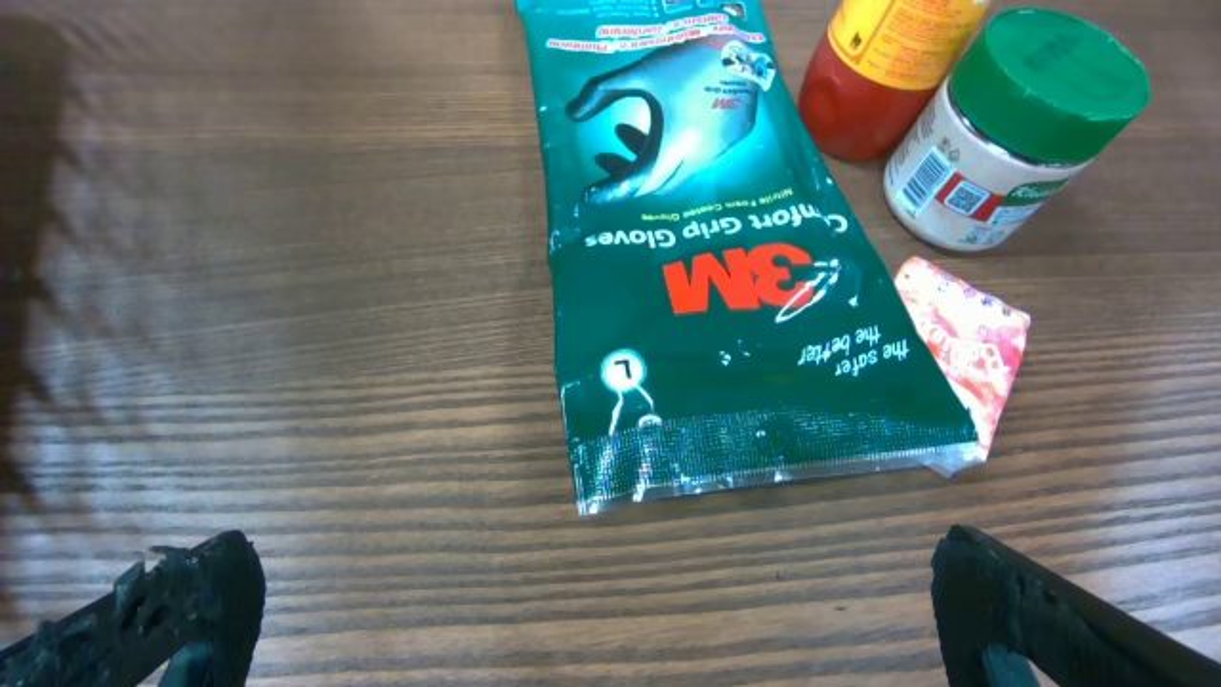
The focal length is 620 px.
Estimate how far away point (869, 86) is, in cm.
28.1
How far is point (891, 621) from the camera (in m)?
0.21
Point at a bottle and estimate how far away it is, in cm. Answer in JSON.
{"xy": [1044, 92], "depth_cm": 23.0}
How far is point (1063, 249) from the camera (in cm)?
30.5
